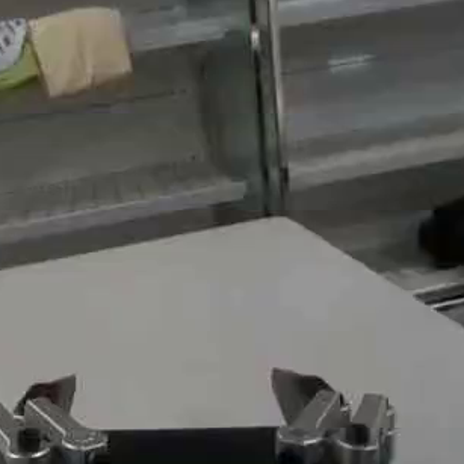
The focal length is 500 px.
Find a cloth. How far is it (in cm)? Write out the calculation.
Position in the image: (79, 43)
Edges: (38, 60), (124, 38)
Size in pixels = √((124 − 38)² + (60 − 38)²) = 89 px
True size ≈ 18.9 cm
Distance = focal length × true size / size in pixels = 500 × 18.9 / 89 = 106.2 cm
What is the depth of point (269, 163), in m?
1.090
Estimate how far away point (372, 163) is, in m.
1.266
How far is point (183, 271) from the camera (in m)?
0.557
